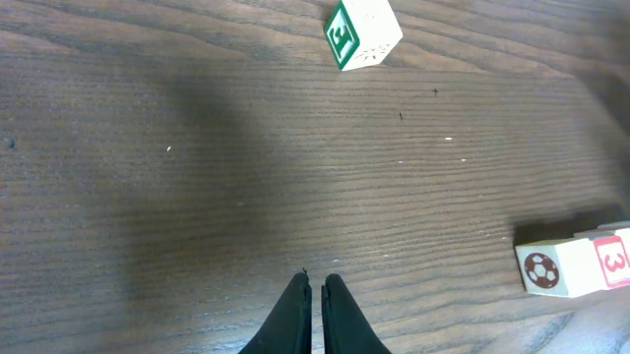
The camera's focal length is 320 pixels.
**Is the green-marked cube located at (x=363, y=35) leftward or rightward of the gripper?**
right

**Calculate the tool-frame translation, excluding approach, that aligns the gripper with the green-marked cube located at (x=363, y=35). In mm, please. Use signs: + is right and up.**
(26, 65)

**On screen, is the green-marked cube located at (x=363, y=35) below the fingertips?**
no

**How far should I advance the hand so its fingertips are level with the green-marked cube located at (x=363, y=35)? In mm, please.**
122

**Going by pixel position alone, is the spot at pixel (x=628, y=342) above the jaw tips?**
no

